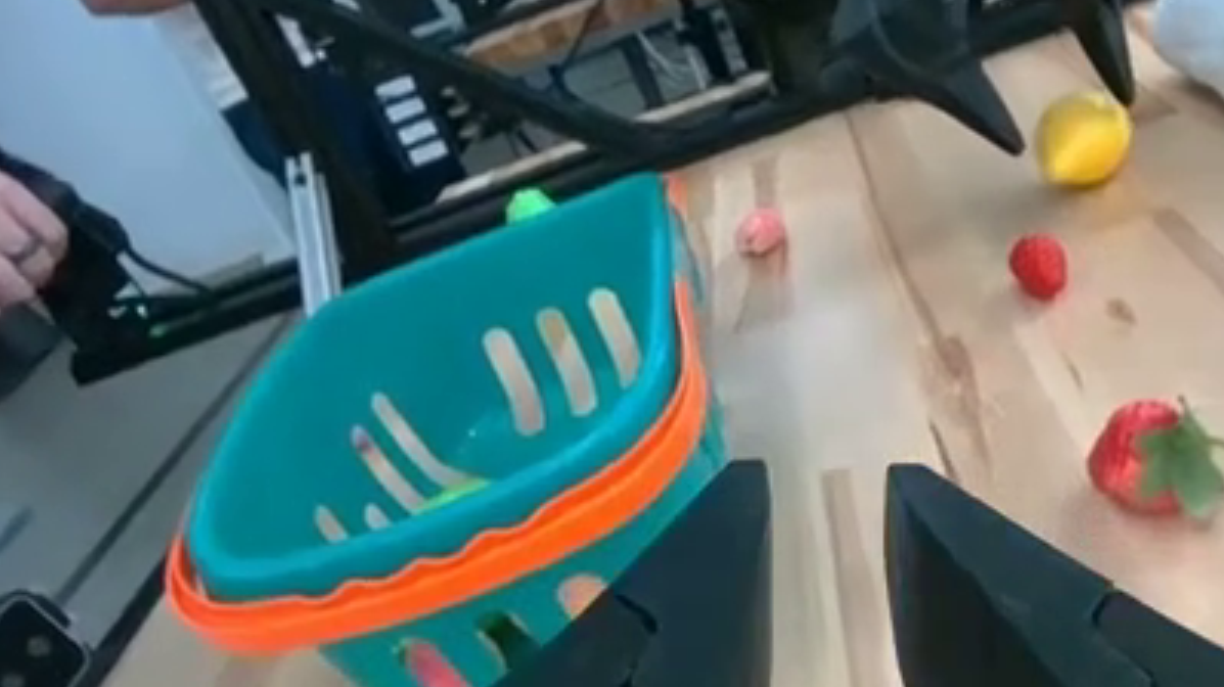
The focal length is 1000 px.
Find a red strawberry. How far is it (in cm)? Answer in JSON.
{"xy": [1038, 259], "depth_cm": 41.9}
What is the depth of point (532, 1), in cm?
197.2
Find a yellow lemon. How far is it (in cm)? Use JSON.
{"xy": [1084, 121], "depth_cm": 47.7}
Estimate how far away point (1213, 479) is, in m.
0.29
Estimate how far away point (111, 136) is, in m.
3.41
